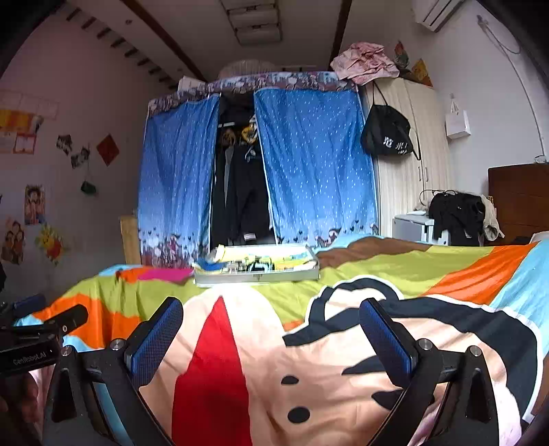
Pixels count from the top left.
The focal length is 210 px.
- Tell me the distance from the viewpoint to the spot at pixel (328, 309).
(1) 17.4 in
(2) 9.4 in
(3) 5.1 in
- 1
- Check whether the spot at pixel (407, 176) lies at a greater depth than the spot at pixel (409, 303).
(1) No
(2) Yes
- 2
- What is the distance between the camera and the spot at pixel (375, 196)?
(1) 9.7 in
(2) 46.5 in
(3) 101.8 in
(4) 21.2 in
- 2
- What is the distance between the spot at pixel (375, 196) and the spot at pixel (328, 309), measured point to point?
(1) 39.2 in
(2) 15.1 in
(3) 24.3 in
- 1
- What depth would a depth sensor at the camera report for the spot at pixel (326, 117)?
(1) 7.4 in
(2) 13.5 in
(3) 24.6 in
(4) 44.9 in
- 4
